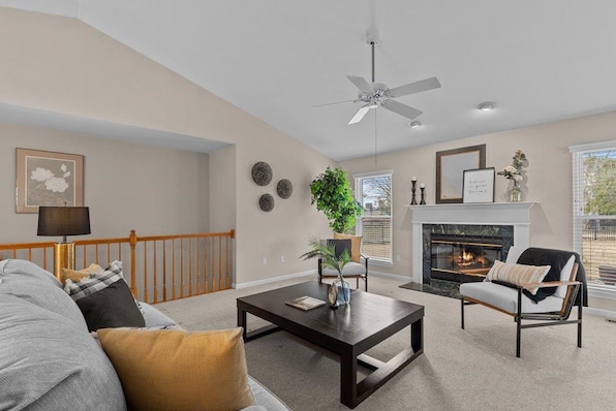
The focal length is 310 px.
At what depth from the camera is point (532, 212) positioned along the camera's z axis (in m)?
4.06

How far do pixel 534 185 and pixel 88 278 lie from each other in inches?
194

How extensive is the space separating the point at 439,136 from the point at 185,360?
4.78 meters

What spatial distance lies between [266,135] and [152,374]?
15.2 feet

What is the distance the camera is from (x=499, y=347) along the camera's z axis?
2.72m

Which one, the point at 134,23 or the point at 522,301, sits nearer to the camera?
the point at 522,301

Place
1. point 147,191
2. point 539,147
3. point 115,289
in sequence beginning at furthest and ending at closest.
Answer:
1. point 147,191
2. point 539,147
3. point 115,289

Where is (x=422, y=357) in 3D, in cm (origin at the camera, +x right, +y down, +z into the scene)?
(97, 129, 256)

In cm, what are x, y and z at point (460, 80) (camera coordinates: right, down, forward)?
(166, -136, 334)

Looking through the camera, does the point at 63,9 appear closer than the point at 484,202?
Yes

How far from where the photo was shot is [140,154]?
4.79 metres

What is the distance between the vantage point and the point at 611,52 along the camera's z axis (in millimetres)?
2679

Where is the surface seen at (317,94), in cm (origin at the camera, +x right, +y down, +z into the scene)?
(13, -146, 407)

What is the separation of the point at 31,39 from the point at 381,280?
5639 millimetres

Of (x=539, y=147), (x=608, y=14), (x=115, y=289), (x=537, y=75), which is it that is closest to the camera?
(x=115, y=289)

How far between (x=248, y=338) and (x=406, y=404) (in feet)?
5.10

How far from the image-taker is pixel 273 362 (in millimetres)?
2524

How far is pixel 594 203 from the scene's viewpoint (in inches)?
142

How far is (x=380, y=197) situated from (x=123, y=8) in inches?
182

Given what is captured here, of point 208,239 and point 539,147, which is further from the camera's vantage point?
point 208,239

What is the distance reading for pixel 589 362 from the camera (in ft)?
7.99

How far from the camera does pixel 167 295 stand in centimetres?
478

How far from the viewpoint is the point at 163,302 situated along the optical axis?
4.26m
